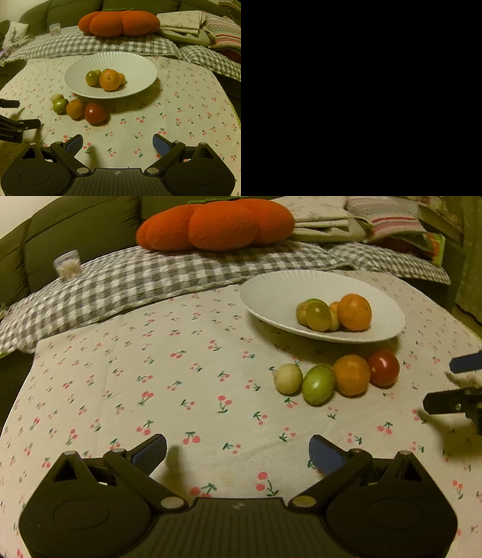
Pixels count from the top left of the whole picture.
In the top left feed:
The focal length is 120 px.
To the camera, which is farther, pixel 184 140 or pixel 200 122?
pixel 200 122

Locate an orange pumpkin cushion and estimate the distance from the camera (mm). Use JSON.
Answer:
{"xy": [119, 22], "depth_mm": 365}

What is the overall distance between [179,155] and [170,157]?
11 mm

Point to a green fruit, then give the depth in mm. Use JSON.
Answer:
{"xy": [91, 78], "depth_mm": 243}

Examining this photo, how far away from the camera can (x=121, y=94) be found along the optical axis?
0.198 meters

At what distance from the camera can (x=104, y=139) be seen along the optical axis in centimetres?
17.5

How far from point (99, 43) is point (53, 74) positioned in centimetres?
20.2

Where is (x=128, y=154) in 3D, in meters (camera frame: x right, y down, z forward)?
(0.012, 0.079, 0.157)

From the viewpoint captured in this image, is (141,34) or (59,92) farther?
(141,34)

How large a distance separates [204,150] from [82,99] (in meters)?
0.233

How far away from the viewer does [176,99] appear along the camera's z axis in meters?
0.241

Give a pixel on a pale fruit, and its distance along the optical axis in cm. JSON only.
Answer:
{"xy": [57, 97], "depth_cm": 22.4}

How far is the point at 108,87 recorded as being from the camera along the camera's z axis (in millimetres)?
220

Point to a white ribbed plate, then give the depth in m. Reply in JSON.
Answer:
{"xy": [134, 63], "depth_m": 0.309}

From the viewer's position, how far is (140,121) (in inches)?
7.91

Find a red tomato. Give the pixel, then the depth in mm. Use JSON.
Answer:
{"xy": [95, 113], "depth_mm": 187}

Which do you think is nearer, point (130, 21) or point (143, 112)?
point (143, 112)

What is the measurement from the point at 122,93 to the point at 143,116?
5.5cm

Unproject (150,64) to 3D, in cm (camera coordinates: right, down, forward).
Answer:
(7.2, -8.2, 27.9)

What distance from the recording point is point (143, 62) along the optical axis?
0.299 m

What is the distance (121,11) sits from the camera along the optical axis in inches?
15.67

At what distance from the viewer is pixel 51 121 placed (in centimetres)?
20.1
